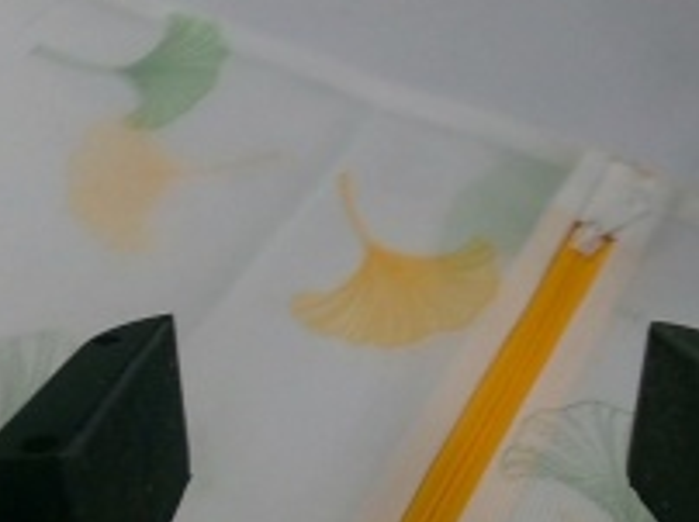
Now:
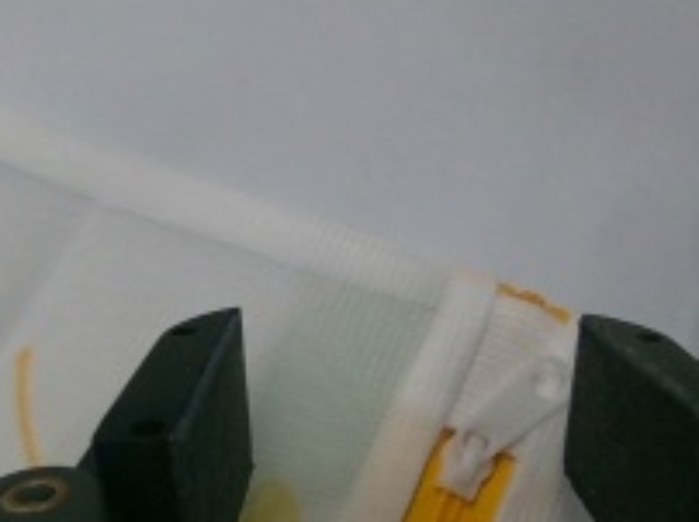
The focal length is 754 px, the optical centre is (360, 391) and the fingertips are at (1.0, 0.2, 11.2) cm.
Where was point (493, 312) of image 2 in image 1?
[605, 171]
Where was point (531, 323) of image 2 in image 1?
[628, 175]
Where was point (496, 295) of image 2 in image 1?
[609, 161]
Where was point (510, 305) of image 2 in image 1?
[617, 167]
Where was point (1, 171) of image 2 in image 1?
[326, 89]
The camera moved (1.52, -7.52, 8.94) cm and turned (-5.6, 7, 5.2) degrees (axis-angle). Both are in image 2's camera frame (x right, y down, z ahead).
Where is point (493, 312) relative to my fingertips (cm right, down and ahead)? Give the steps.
Match in image 1: (605, 171)
Lens distortion: small
With the camera's turn undone = (605, 171) rotated by (5.6, -7, -5.2) degrees = (489, 79)
Parallax in y = 79 - 312 = -233 px
Pixels from centre = 79 - 391 = -312 px
Depth = (focal length * move down - pixels from centre * move ahead) / parallax = (754 * (-7.52) - (-312) * 8.94) / (-233) = (-5670.08 - (-2789.28)) / (-233) = -2880.8 / (-233) = 12.4 cm
Right of the camera = (x - centre x) * depth / focal length = (493 - 360) * 12.4 / 754 = 2.2 cm
Down from the camera = (y - centre y) * depth / focal length = (312 - 391) * 12.4 / 754 = -1.3 cm
From the fingertips = (right, down, depth) - fingertips = (2.2, -1.3, 12.4) - (1.0, 0.2, 11.2) = (1.2, -1.5, 1.2) cm
If I closed now, would that point be between the fingertips? no
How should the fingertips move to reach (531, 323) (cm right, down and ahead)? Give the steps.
Match in image 1: (628, 175)
Lens distortion: small
With the camera's turn undone = (628, 175) rotated by (5.6, -7, -5.2) degrees = (512, 82)
Parallax in y = 82 - 323 = -241 px
Pixels from centre = 82 - 391 = -309 px
Depth = (focal length * move down - pixels from centre * move ahead) / parallax = (754 * (-7.52) - (-309) * 8.94) / (-241) = (-5670.08 - (-2762.46)) / (-241) = -2907.62 / (-241) = 12.1 cm
Right of the camera = (x - centre x) * depth / focal length = (531 - 360) * 12.1 / 754 = 2.7 cm
Down from the camera = (y - centre y) * depth / focal length = (323 - 391) * 12.1 / 754 = -1.1 cm
From the fingertips = (right, down, depth) - fingertips = (2.7, -1.1, 12.1) - (1.0, 0.2, 11.2) = (1.7, -1.3, 0.9) cm
If I closed now, would that point be between the fingertips? maybe
